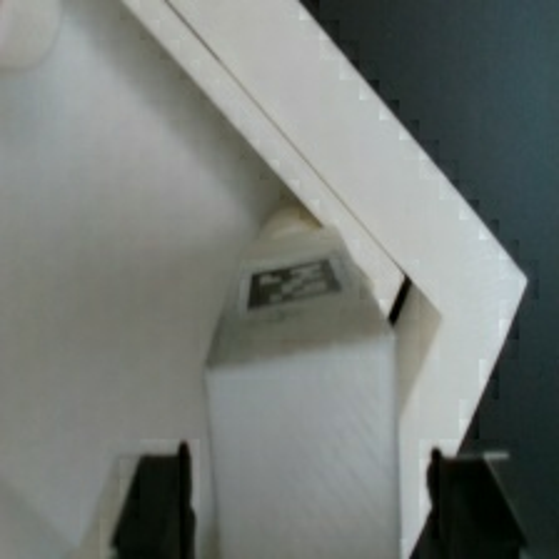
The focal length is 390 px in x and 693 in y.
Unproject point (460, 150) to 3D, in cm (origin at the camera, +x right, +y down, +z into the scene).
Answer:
(6.6, -2.6, 14.7)

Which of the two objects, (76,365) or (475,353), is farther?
(76,365)

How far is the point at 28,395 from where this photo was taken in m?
0.16

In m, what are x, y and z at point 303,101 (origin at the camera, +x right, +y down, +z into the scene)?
(0.006, -0.029, 0.116)

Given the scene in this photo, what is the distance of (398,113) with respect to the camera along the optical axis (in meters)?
0.14

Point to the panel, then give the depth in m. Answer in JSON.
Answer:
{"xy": [126, 250], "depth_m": 0.150}

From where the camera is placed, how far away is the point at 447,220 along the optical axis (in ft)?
0.40

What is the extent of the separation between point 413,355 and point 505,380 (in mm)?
52

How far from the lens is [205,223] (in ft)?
0.48

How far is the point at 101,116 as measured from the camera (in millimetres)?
144

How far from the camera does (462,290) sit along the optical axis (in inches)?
4.85

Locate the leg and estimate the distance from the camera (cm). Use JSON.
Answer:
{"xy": [300, 375], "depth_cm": 6.5}

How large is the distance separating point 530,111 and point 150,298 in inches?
5.78

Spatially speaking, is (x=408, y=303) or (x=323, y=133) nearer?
(x=323, y=133)

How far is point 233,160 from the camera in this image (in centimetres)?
14.5

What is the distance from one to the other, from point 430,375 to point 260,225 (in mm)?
66

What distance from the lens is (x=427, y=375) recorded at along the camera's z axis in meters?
0.13

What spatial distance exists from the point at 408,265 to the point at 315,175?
0.107 ft
